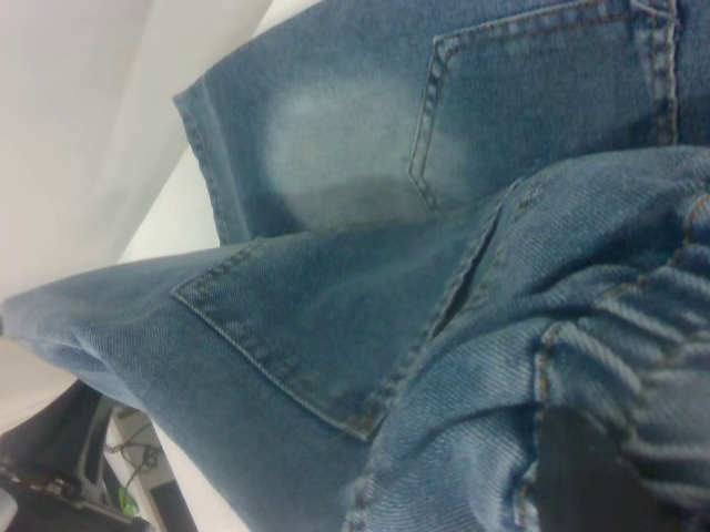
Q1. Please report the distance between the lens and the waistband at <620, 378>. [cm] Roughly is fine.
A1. 12

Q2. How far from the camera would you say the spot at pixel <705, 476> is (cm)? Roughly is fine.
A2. 11

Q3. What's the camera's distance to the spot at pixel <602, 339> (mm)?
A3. 119

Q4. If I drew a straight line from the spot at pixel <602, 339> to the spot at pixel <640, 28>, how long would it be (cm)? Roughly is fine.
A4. 14

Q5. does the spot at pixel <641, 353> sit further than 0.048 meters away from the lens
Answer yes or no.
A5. yes

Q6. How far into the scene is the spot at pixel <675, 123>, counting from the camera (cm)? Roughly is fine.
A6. 22

